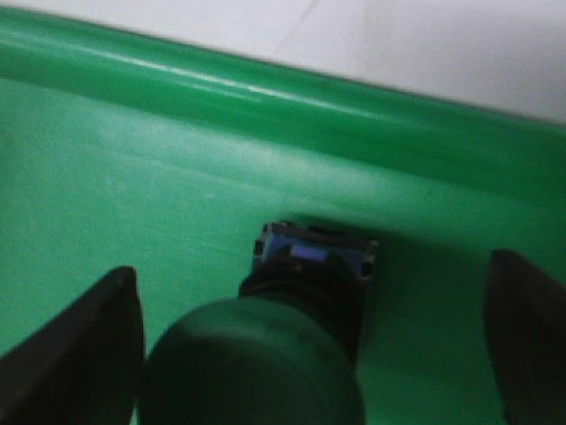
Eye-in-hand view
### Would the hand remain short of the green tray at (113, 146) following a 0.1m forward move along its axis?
No.

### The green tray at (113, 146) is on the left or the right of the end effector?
Going by the photo, left.

